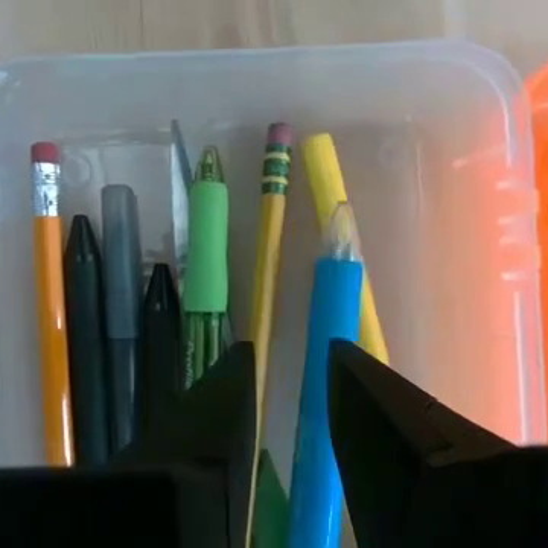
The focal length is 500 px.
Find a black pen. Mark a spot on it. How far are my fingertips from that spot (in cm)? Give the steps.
Where the fingertips would meet: at (288, 357), depth ≈ 10.9 cm
Black pen: at (159, 375), depth ≈ 13.2 cm
Forward = object depth - fingertip depth = 13.2 - 10.9 = 2.3 cm
Right of the fingertips ≈ -3.2 cm
Down from the fingertips ≈ 0.9 cm
Distance = √(forward² + right² + down²) = √(2.3² + (-3.2)² + 0.9²) = 4.0 cm
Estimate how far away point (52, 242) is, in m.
0.128
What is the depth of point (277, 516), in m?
0.128
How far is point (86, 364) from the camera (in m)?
0.131
